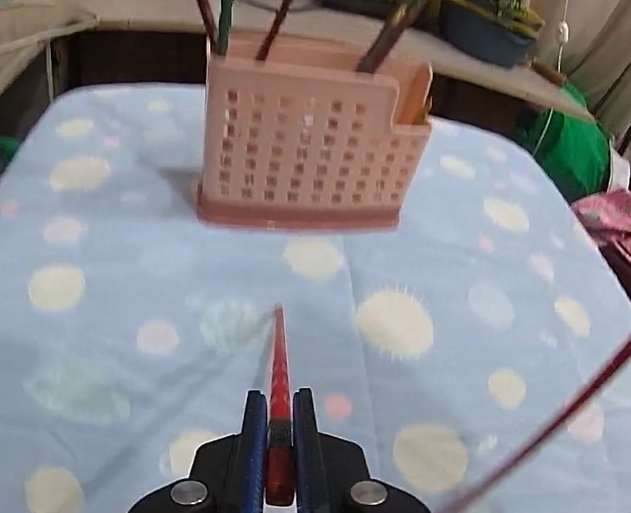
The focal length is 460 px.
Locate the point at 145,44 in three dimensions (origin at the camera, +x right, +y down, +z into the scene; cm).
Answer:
(-31.6, -41.1, 77.3)

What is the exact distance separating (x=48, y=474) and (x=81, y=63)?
0.82m

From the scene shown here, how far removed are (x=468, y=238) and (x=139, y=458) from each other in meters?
0.36

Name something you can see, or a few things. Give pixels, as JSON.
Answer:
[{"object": "red chopstick", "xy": [278, 367]}]

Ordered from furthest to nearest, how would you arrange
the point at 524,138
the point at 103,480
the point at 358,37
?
the point at 524,138 > the point at 358,37 > the point at 103,480

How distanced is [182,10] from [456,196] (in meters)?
0.57

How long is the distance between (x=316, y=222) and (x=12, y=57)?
0.42 meters

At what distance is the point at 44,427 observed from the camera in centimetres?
23.0

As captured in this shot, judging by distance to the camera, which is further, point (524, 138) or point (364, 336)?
point (524, 138)

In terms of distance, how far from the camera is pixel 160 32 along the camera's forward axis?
2.485 ft

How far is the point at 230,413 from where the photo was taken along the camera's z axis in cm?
27.1

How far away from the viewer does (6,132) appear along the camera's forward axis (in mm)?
677

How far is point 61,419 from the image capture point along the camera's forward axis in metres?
0.24

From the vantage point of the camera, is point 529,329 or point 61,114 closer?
point 529,329

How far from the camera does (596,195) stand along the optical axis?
1072 mm

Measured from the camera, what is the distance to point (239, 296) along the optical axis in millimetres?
338

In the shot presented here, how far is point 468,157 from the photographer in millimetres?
584

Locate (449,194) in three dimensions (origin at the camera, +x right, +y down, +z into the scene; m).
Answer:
(0.152, -0.071, 0.503)
